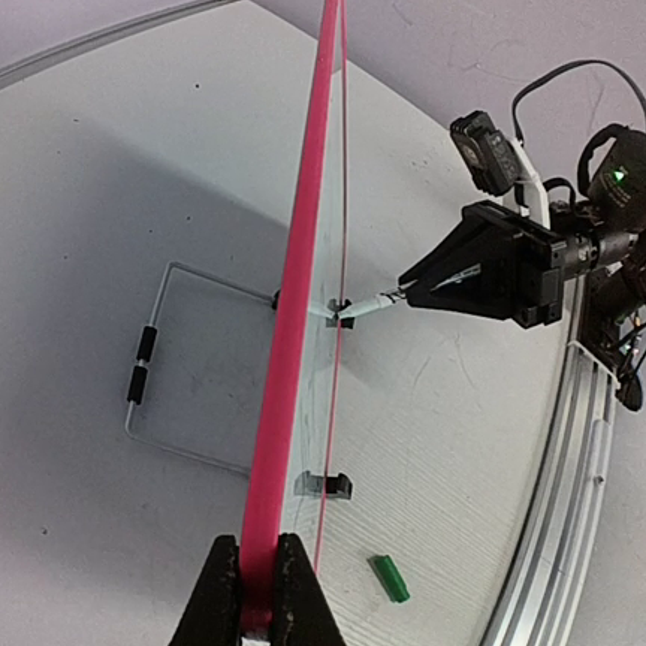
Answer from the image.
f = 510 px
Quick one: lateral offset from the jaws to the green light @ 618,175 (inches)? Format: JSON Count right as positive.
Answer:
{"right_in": 9.4}
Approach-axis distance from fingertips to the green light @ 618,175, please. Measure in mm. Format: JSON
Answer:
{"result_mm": 224}
